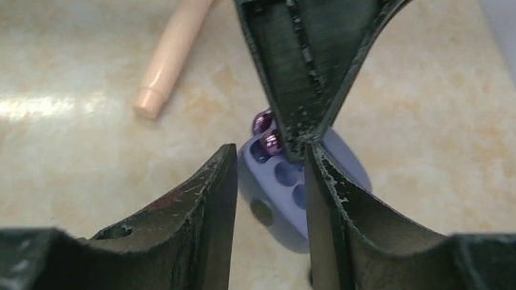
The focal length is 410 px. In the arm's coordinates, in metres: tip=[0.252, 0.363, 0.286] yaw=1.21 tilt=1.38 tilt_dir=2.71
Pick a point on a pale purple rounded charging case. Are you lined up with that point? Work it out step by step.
Pale purple rounded charging case: at (269, 176)
Spot straight below the gripper: (165, 253)
Offset right in the picture: about 0.016 m
Offset up in the picture: about 0.008 m
Picture right, in the arm's axes = (cos(yaw), sin(yaw)) = (cos(1.21), sin(1.21)) = (0.353, 0.936)
Picture up, in the arm's axes = (-sin(yaw), cos(yaw)) = (-0.936, 0.353)
Move = offset right * picture right + offset up * picture up = 0.016 * (0.353, 0.936) + 0.008 * (-0.936, 0.353) = (-0.002, 0.018) m
New position = tip + move = (0.252, 0.363) + (-0.002, 0.018) = (0.250, 0.381) m
Length of the move = sqrt((-0.002)^2 + 0.018^2) = 0.018 m
Lined up (within 0.02 m)? 0.018 < 0.02, so yes
